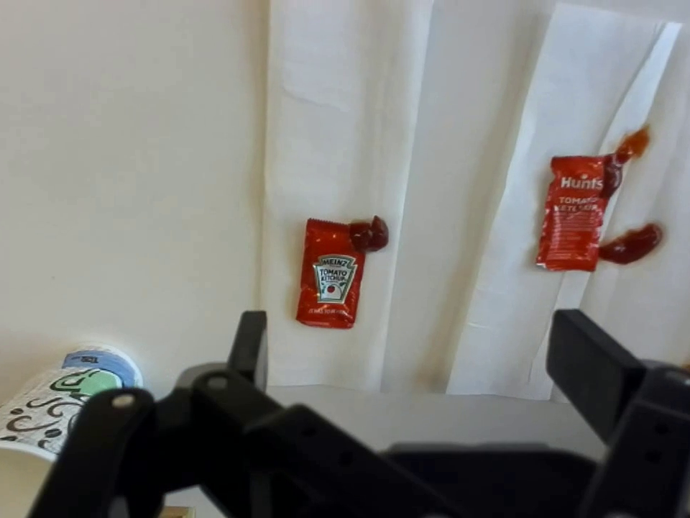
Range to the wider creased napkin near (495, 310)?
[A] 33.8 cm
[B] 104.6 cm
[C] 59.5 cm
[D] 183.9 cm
A
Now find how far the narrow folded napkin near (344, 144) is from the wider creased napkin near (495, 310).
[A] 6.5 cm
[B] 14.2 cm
B
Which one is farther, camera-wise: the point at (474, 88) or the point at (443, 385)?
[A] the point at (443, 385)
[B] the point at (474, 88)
A
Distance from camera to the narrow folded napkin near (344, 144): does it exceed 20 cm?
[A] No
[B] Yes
B
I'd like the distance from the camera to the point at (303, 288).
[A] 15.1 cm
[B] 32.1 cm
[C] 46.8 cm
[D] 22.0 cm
B
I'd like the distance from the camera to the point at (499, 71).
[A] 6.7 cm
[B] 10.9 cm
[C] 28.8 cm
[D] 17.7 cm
C
